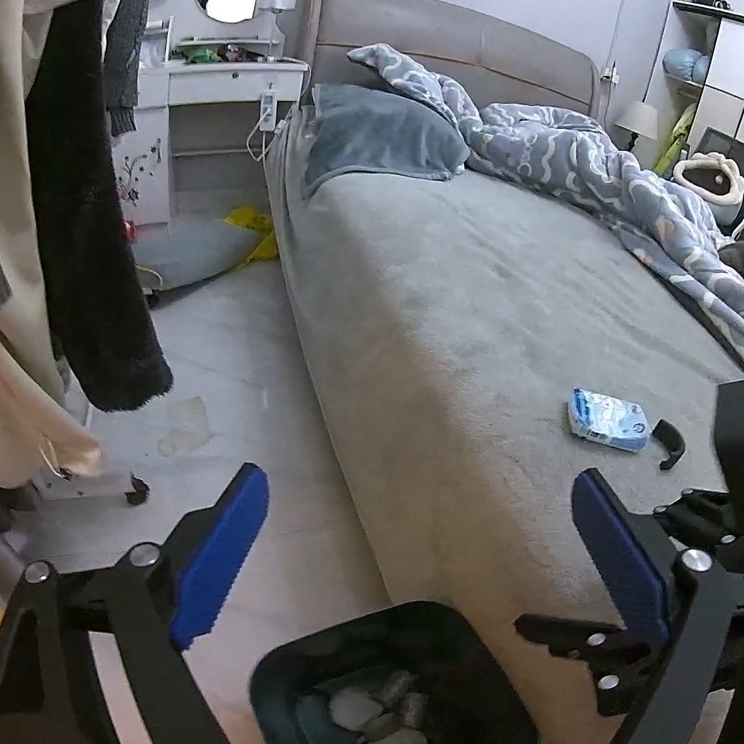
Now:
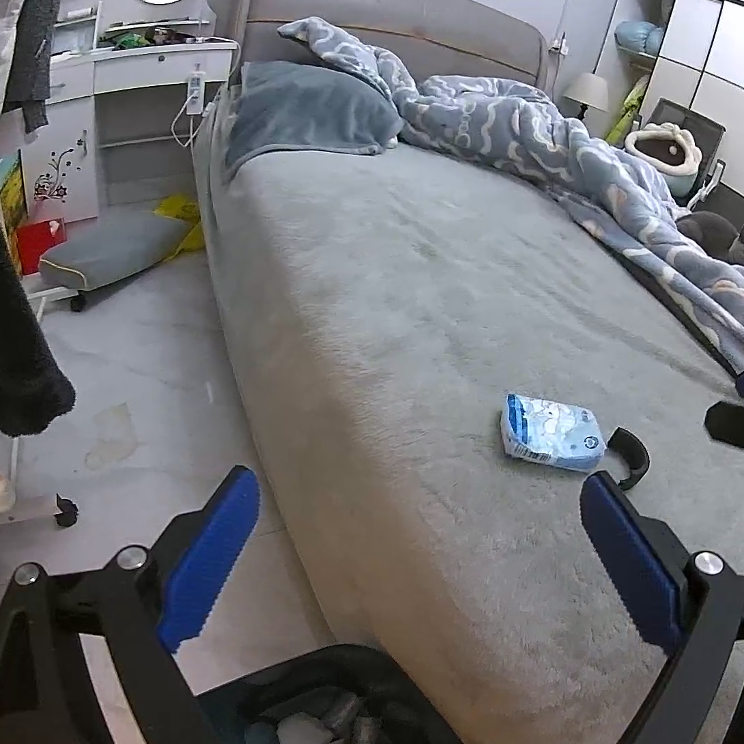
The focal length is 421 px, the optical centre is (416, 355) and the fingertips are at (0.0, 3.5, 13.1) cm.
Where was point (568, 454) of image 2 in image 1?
[621, 435]
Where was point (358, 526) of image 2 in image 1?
[445, 494]
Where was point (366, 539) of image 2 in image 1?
[453, 504]
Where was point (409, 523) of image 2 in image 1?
[494, 487]
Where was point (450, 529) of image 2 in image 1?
[528, 490]
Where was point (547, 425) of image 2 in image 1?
[605, 413]
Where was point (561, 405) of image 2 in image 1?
[615, 400]
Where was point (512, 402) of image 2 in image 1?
[577, 394]
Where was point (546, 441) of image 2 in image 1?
[604, 425]
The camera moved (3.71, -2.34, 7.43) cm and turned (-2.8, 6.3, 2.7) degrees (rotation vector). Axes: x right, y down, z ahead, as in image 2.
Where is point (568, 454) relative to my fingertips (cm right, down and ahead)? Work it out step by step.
In image 1: (621, 435)
Lens distortion: large, but it has little effect on this depth
Without the rotation = (621, 435) rotated by (2.8, -6.3, -2.7) degrees = (568, 403)
Parallax in y = 403 − 454 = -51 px
Pixels from centre = 403 − 355 = 48 px
Depth = (focal length × move down − pixels from centre × move ahead) / parallax = (421 × (-2.34) − 48 × 7.43) / (-51) = (-985.14 − 356.64) / (-51) = -1341.78 / (-51) = 26.3 cm
Right of the camera ≈ 10.1 cm
Down from the camera ≈ 6.6 cm
Offset = (right, down, depth) − fingertips = (10.1, 6.6, 26.3) − (0.0, 3.5, 13.1) = (10.1, 3.1, 13.2) cm
Would closing now pinch that exact spot? no
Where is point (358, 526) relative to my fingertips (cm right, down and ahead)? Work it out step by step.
In image 1: (445, 494)
Lens distortion: too large to triangulate
Depth by eye ≈ 30.6 cm
Right of the camera ≈ -4.6 cm
Down from the camera ≈ 13.3 cm
Offset = (right, down, depth) − fingertips = (-4.6, 13.3, 30.6) − (0.0, 3.5, 13.1) = (-4.6, 9.8, 17.5) cm
Would closing now pinch that exact spot? no
